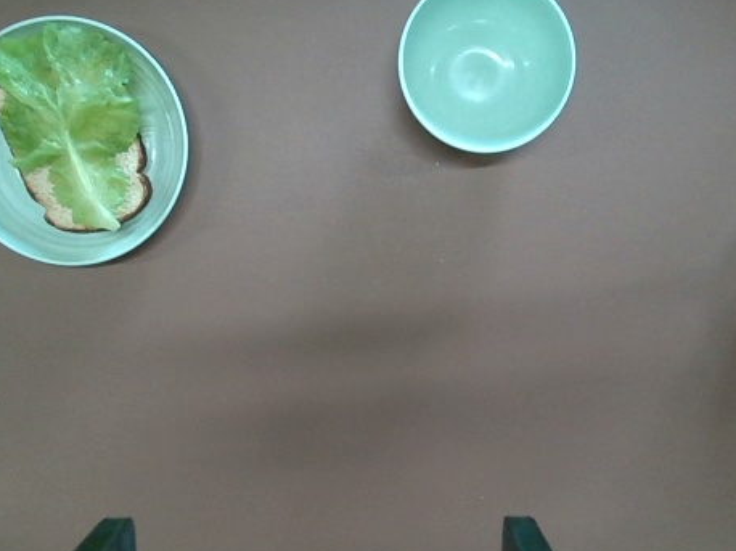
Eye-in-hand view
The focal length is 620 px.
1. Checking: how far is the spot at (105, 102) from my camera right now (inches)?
19.3 in
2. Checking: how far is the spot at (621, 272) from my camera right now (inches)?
21.4 in
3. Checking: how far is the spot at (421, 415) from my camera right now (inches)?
21.7 in
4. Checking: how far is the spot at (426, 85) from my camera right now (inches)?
19.8 in
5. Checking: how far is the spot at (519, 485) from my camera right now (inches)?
22.1 in
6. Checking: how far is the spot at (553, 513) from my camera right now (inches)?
22.2 in
